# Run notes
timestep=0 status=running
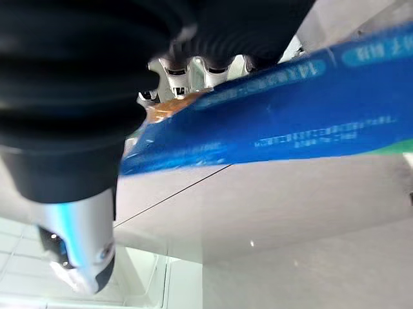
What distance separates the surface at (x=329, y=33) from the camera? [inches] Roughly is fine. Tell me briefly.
About 16 in from the camera.

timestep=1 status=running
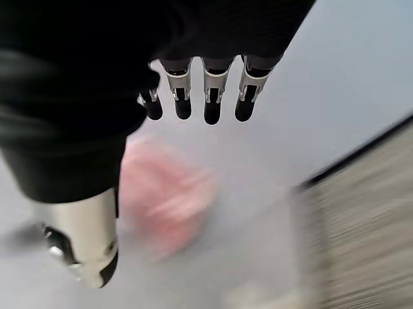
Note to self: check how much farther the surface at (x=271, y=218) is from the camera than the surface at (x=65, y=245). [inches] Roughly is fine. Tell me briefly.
Close to 32 in.

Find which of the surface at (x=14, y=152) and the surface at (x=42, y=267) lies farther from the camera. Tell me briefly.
The surface at (x=42, y=267), I'd say.

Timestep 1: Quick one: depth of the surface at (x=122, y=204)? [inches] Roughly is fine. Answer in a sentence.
Its depth is about 23 in.

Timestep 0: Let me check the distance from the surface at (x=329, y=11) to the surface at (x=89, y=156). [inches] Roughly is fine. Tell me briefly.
Around 21 in, point to point.

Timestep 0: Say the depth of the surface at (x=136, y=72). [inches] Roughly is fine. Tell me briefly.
Estimated at 3 in.

